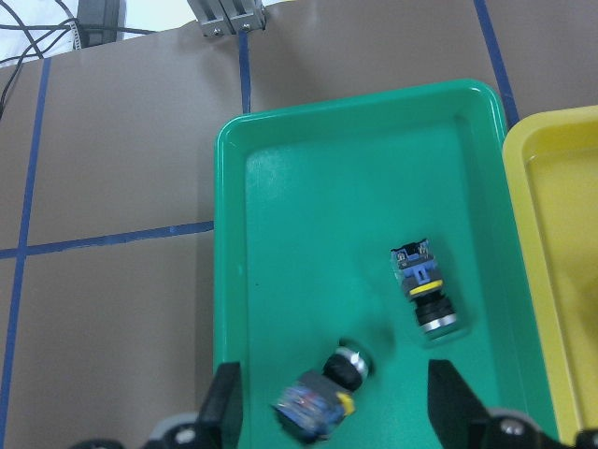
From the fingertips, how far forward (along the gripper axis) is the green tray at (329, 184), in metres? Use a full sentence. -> To be level with the green tray at (329, 184), the gripper must still advance 0.24 metres.
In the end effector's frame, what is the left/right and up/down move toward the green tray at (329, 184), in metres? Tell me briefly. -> Shift 0.01 metres right and 0.07 metres up.
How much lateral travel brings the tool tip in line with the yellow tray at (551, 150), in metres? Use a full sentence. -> Lining my fingers up with the yellow tray at (551, 150) takes a sideways move of 0.20 metres right.
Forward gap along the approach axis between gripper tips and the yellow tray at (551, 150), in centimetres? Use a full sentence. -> The axial distance from the jaws to the yellow tray at (551, 150) is 22 centimetres.
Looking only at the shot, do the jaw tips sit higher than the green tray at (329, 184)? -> No.
